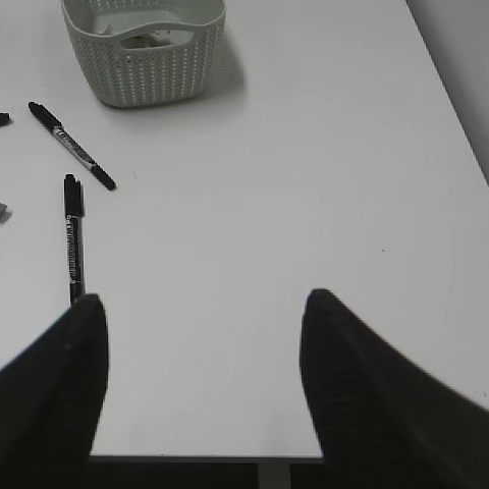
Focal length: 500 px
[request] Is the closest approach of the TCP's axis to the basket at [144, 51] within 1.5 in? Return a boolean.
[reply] False
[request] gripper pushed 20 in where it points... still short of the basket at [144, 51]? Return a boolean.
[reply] False
